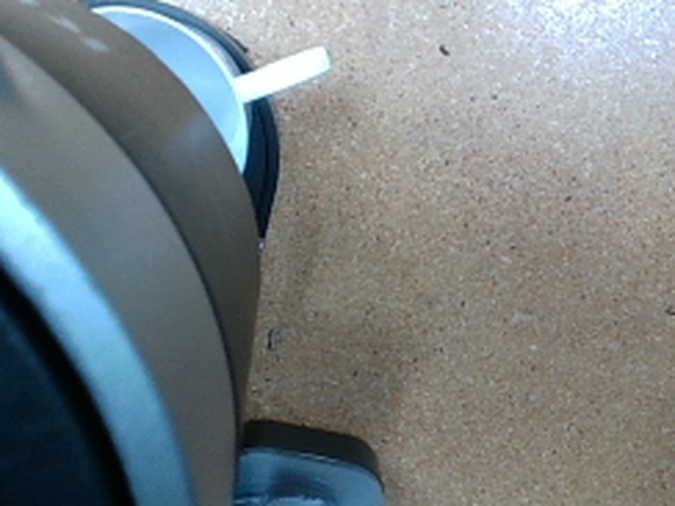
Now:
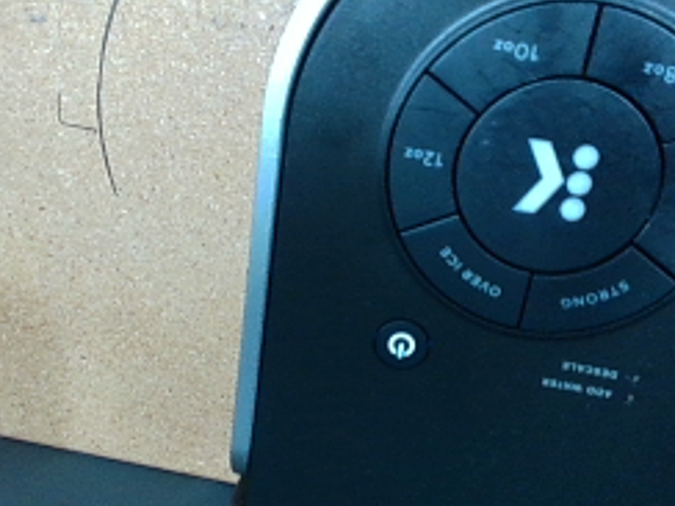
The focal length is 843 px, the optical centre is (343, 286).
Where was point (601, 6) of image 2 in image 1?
out of view
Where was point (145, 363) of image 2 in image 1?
out of view
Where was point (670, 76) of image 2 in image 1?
out of view
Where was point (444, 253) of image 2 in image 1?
out of view
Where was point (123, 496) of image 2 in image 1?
out of view
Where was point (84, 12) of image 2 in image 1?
out of view
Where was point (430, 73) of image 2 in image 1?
out of view
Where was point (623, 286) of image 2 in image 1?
out of view
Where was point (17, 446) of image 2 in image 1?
out of view
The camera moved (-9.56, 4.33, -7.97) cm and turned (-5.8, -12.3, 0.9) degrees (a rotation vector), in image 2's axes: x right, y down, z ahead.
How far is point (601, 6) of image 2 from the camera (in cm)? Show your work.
Match in image 1: out of view, so can't triangulate
Depth by eye ~ 15.3 cm
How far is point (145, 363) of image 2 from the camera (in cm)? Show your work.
Match in image 1: out of view, so can't triangulate
Depth by eye ~ 56.2 cm
